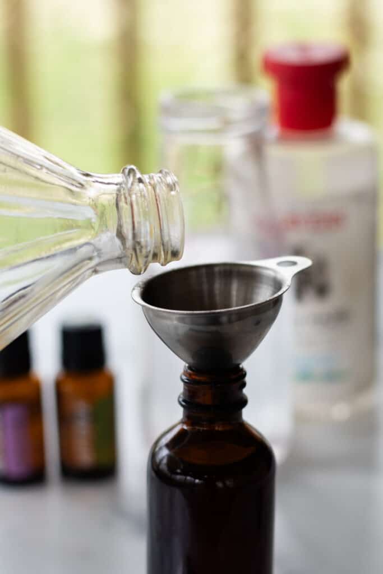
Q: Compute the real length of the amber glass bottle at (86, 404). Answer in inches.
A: roughly 2.7 in
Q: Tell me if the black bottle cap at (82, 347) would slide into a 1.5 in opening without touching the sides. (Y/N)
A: Y
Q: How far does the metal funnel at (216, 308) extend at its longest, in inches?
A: roughly 2.3 in
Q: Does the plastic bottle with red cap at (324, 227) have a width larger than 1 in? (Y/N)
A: Y
